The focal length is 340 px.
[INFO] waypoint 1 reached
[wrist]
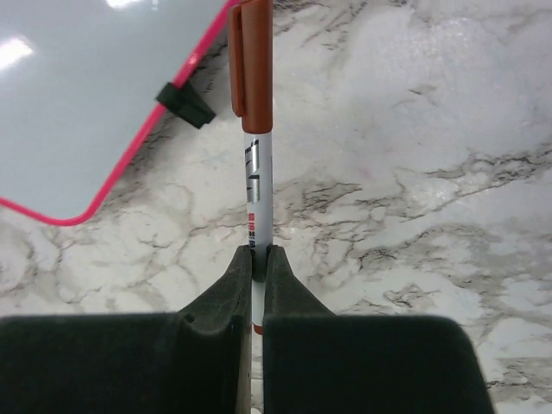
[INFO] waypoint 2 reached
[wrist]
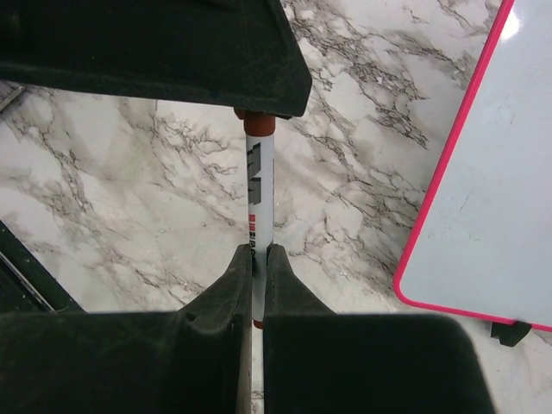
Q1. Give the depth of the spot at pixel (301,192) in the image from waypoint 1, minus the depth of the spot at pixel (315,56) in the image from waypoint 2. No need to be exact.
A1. -0.15 metres

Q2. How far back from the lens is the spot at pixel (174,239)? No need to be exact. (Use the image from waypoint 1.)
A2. 0.27 metres

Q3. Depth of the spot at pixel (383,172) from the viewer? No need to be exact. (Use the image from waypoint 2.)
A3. 0.36 metres

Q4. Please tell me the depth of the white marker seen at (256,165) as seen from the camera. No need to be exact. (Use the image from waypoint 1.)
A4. 0.12 metres

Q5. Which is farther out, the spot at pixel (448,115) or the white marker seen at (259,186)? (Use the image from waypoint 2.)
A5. the spot at pixel (448,115)

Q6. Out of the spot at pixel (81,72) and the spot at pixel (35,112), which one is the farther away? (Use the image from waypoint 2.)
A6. the spot at pixel (35,112)

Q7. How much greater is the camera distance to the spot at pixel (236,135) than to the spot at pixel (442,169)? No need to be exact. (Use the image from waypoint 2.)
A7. 0.11 metres

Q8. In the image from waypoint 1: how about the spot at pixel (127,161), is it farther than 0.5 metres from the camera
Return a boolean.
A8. false

